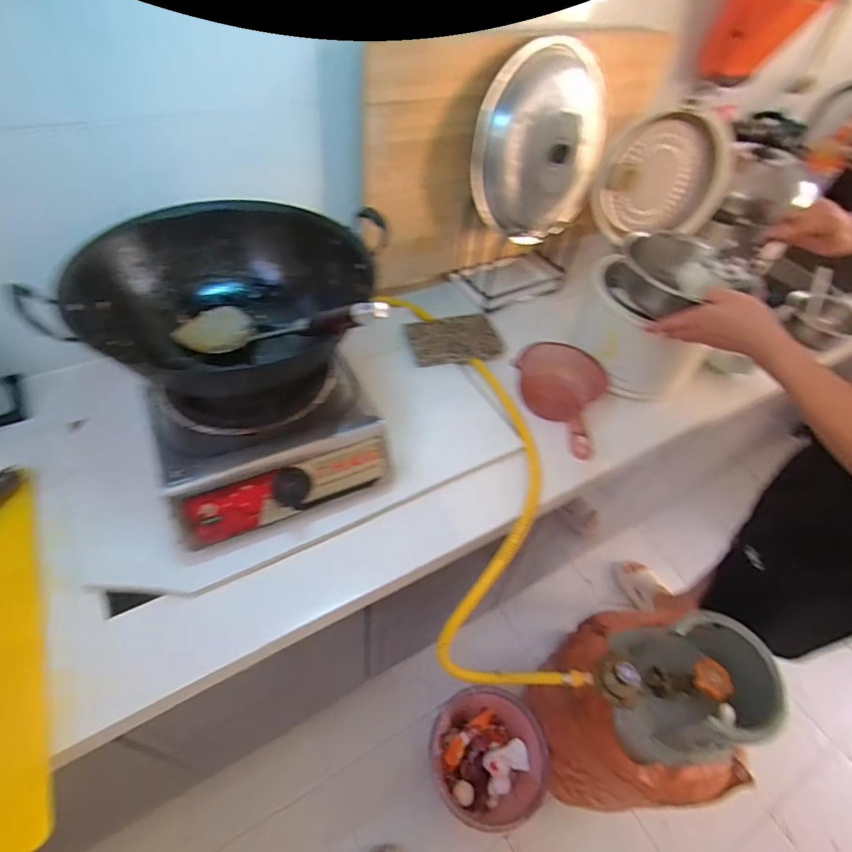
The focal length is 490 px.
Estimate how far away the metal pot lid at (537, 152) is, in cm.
90.1
